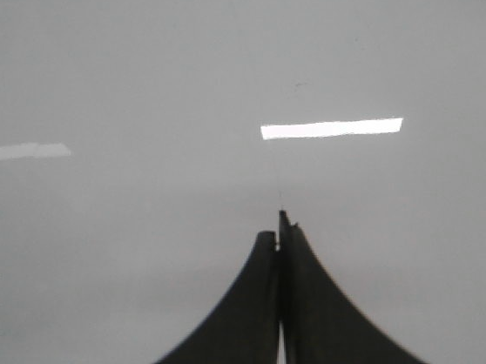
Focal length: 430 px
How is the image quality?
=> Hazy, soft and low in contrast.
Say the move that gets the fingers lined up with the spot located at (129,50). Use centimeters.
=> 11.7 centimeters left, 2.3 centimeters up.
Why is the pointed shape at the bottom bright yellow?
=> It's dark, nearly black, not yellow.
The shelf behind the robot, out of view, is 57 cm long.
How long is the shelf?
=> The shelf is 57 cm long.
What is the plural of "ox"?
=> The plural of "ox" is "oxen".
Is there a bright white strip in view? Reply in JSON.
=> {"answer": "yes"}
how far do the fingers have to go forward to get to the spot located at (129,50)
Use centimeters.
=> Approx. 23.8 centimeters.
